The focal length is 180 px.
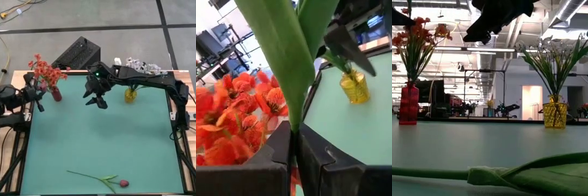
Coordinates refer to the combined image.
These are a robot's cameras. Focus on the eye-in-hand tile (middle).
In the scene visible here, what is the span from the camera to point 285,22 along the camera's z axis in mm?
74

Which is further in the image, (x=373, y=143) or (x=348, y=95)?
(x=348, y=95)

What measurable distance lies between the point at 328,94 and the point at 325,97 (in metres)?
0.02

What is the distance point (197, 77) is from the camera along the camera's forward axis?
10.321ft

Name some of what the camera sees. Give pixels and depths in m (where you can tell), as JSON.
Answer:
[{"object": "orange blossoms", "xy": [214, 120]}, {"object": "green stem", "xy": [283, 60], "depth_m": 0.080}]

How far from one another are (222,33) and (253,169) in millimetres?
4205

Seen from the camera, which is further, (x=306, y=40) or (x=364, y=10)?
(x=364, y=10)

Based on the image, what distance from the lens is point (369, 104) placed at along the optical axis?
53.6 centimetres

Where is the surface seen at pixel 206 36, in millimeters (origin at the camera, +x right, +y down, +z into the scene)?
(-1847, -1308, 3559)

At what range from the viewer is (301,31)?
0.260 feet

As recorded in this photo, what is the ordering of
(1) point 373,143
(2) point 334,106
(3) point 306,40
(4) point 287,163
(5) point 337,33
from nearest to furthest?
(4) point 287,163 → (3) point 306,40 → (5) point 337,33 → (1) point 373,143 → (2) point 334,106

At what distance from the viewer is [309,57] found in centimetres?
8.2

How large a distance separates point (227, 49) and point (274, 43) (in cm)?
410.1

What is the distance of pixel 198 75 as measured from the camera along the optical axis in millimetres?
3230

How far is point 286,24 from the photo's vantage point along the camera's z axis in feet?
0.24

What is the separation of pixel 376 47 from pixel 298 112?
31.09 inches

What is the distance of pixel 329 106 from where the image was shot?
0.62 metres

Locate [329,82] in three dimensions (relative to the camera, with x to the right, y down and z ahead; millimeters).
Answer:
(143, -66, 749)
